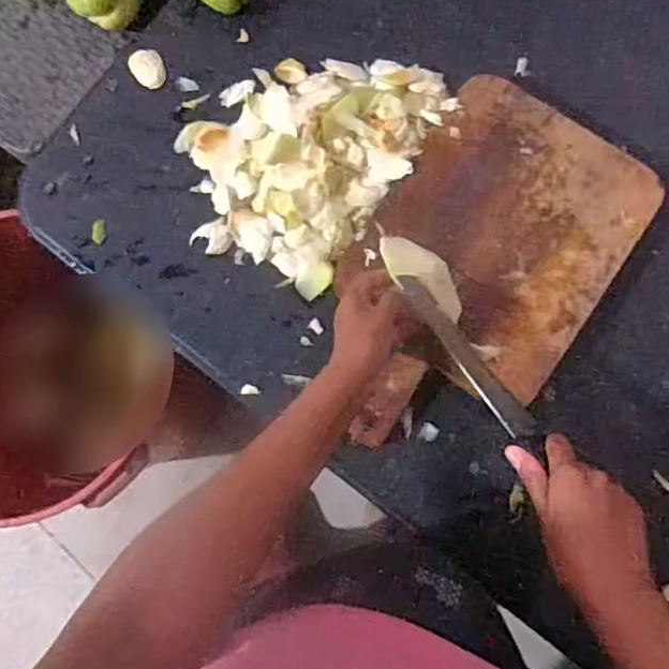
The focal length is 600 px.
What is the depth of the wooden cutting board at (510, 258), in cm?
61.9
